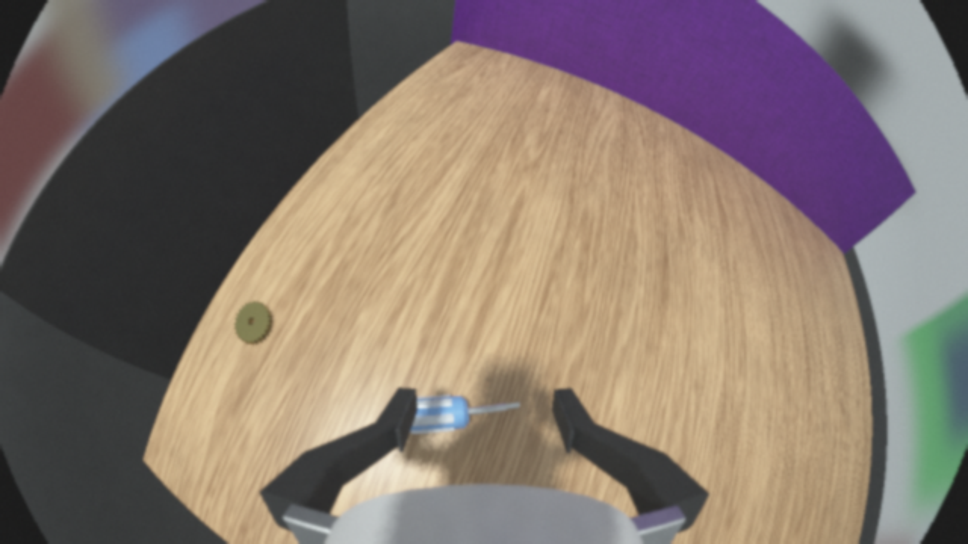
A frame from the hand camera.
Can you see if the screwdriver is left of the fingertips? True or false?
True.
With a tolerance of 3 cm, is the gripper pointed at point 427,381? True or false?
False.
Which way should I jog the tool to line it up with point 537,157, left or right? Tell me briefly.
Easy: right.
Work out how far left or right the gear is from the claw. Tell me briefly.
About 17.9 cm left.
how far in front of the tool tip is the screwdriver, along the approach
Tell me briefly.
Looks like 5.0 cm.
